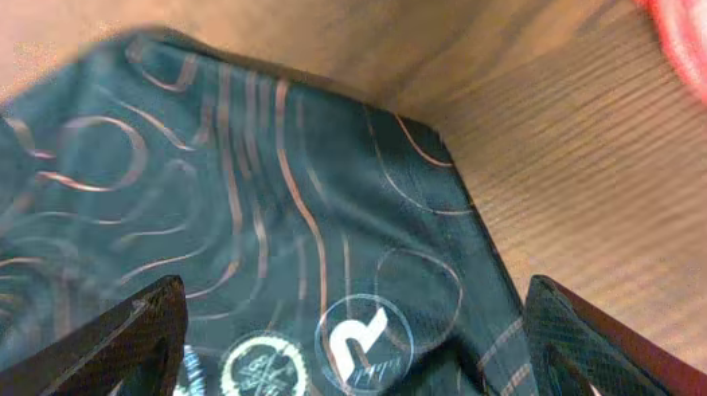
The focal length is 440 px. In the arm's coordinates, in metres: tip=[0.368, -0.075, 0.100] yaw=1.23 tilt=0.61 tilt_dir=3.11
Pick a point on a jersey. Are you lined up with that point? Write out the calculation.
Jersey: pixel (237, 193)
Going straight down, the gripper lands at: (404, 263)
Error right in the picture ≈ -0.083 m
Error up in the picture ≈ 0.032 m
Picture right, in the arm's axes = (cos(yaw), sin(yaw)) = (cos(1.23), sin(1.23)) = (0.334, 0.942)
Picture up, in the arm's axes = (-sin(yaw), cos(yaw)) = (-0.942, 0.334)
Move = error right · picture right + error up · picture up = -0.083 · (0.334, 0.942) + 0.032 · (-0.942, 0.334) = (-0.058, -0.067) m
Target = tip + move = (0.368, -0.075) + (-0.058, -0.067) = (0.310, -0.142) m
Length of the move = √((-0.058)² + (-0.067)²) = 0.089 m
Lined up (within 0.02 m)? 0.089 ≥ 0.02, so no
